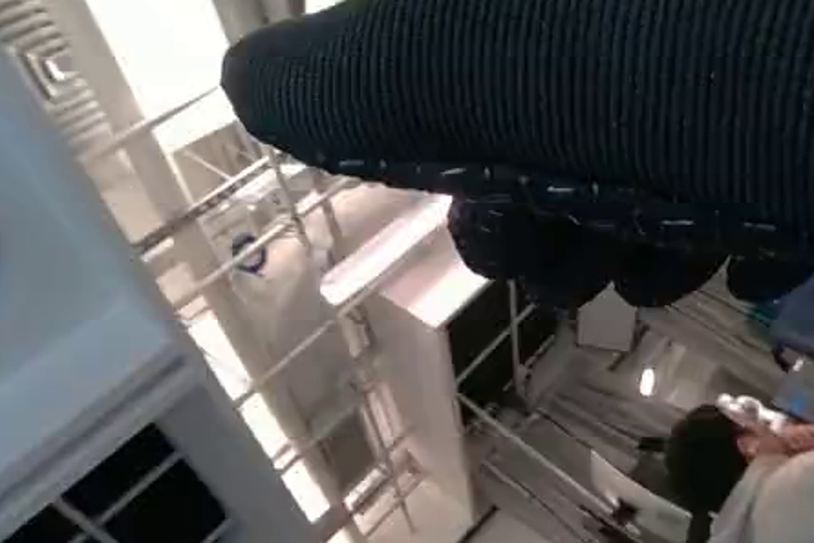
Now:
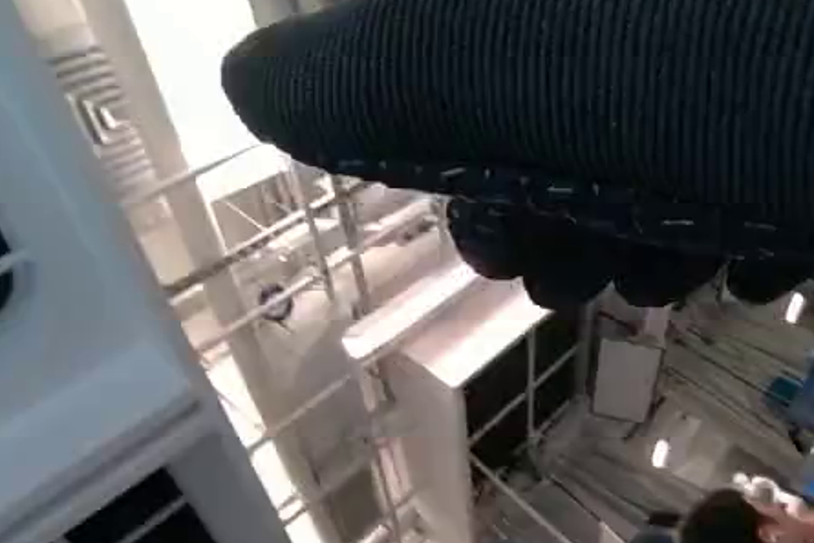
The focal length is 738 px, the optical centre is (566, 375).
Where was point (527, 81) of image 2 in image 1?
on the gripper
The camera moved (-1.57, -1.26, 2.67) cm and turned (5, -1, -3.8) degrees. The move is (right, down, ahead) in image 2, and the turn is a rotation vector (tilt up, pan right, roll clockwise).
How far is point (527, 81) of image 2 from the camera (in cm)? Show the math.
Match in image 1: it moves with the camera, so can't triangulate
Estimated depth ~ 7.1 cm
